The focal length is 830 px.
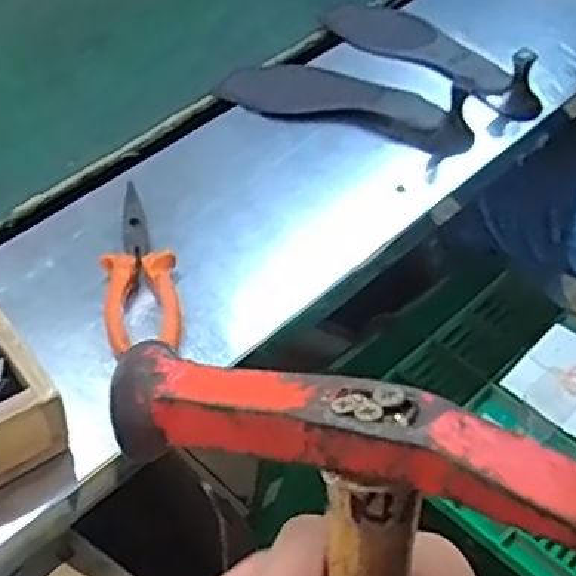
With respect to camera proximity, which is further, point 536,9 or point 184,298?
point 536,9

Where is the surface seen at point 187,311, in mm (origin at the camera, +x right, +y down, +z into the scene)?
(-72, 17, 587)

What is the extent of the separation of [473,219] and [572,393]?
0.210 meters

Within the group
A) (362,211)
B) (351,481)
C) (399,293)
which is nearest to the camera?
(351,481)

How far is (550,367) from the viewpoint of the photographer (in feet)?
2.840

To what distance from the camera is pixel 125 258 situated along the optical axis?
1.904 feet

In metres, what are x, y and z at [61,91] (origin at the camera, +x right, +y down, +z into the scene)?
(-0.207, -0.178, 0.762)

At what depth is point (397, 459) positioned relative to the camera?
0.665 feet

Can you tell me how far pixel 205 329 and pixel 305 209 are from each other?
0.142 m

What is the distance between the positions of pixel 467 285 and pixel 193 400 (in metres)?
0.756

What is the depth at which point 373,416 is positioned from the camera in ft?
0.686

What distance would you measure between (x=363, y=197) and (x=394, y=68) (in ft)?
0.617

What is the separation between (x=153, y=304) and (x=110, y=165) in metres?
0.177

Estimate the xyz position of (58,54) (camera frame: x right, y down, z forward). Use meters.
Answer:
(-0.221, -0.222, 0.803)

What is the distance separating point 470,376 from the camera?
849 mm

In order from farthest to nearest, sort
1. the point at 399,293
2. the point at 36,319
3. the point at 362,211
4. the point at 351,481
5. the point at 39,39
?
the point at 399,293
the point at 39,39
the point at 362,211
the point at 36,319
the point at 351,481

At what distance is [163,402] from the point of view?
23.3 centimetres

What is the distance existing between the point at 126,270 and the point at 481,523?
0.389 meters

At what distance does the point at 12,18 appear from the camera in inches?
32.65

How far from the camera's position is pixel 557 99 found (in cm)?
80.2

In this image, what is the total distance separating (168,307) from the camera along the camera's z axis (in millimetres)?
574

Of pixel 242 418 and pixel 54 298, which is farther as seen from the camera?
pixel 54 298

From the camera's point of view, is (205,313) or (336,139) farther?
(336,139)
